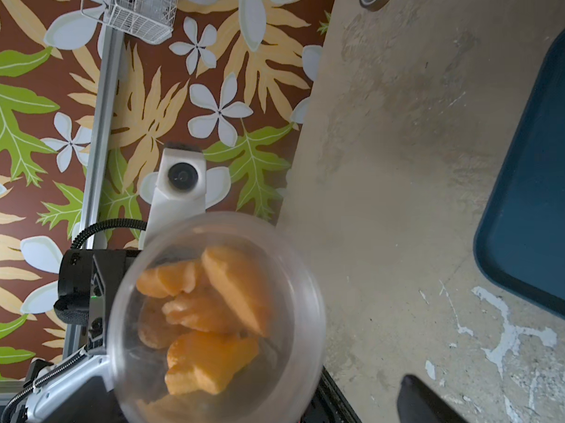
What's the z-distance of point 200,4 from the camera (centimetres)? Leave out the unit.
61.2
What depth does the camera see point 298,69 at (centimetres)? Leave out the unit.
73.3
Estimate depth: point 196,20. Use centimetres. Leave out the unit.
61.7
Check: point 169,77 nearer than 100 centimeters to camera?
Yes
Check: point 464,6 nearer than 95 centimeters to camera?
Yes
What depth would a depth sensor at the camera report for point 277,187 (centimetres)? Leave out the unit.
78.7
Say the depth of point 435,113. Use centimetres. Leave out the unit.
40.6
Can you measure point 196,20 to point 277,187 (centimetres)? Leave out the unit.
38.2
